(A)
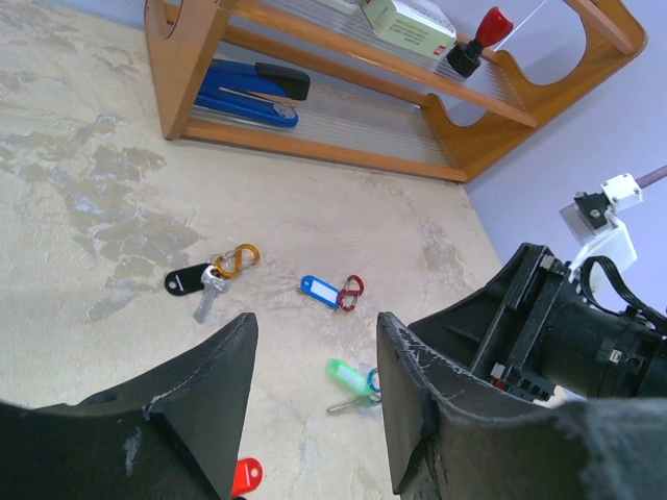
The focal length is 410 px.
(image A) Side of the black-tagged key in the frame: left.
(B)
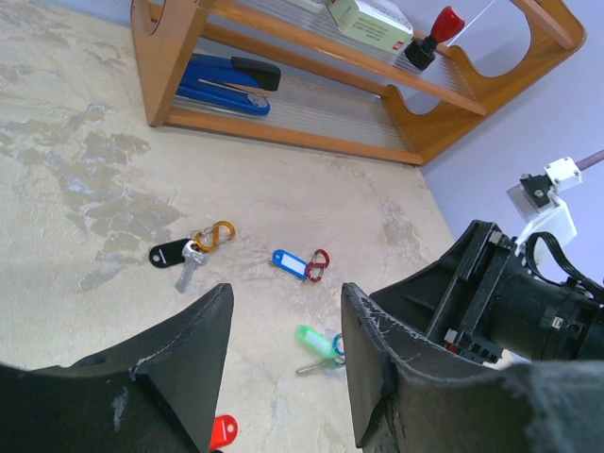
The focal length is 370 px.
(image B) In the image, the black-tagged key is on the left.
